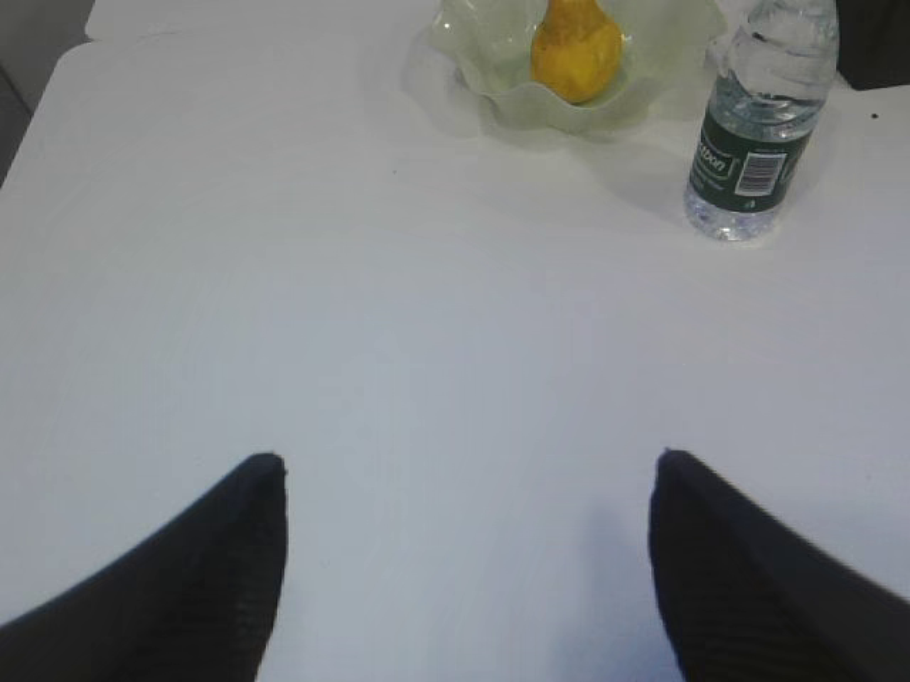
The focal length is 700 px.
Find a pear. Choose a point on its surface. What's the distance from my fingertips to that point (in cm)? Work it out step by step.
Where the fingertips would meet: at (468, 501), depth ≈ 12.0 cm
Pear: at (576, 49), depth ≈ 49.2 cm
Forward = object depth − fingertip depth = 49.2 − 12.0 = 37.2 cm
Right of the fingertips ≈ 8.2 cm
Down from the fingertips ≈ -22.0 cm
Distance = √(forward² + right² + down²) = √(37.2² + 8.2² + (-22.0)²) = 44.0 cm
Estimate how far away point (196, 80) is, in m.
0.58
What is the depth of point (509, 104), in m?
0.49
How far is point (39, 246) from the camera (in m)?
0.47
